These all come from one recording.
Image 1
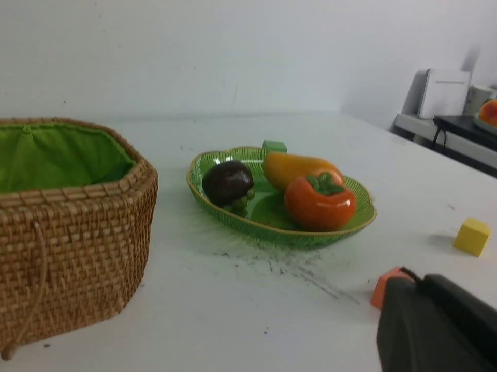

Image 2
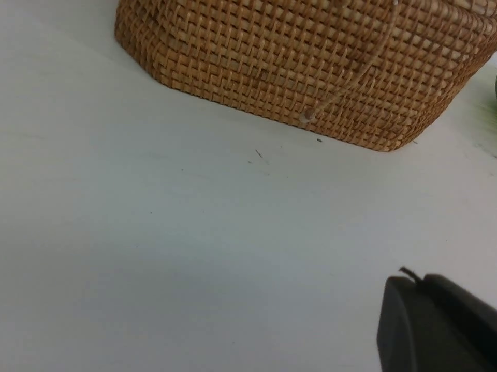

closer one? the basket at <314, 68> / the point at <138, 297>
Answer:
The point at <138, 297>.
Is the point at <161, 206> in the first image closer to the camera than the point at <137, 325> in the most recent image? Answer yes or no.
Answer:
No.
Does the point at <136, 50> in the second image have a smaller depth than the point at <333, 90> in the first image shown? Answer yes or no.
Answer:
Yes.
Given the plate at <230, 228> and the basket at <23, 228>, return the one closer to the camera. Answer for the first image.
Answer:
The basket.
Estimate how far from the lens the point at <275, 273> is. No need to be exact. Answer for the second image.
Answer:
Around 26 cm.
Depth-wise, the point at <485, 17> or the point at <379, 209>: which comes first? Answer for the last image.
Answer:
The point at <485, 17>.
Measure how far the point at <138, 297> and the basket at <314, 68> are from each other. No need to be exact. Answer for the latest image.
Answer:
Around 19 cm.
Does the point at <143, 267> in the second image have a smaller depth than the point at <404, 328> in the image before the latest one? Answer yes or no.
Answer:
No.
